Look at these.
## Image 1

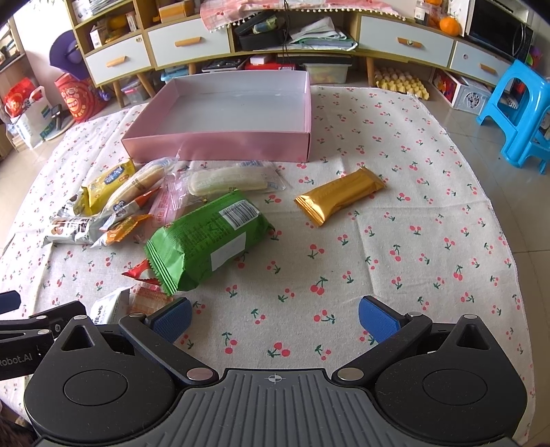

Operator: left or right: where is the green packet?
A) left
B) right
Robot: A
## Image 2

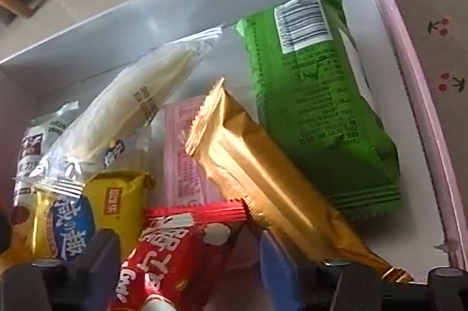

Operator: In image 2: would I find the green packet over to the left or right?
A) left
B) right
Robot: B
